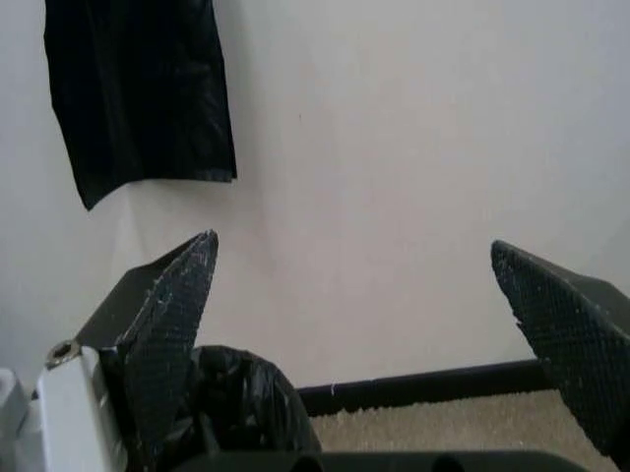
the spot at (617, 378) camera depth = 8 centimeters
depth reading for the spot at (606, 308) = 8 centimeters
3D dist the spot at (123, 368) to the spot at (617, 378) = 11 centimeters
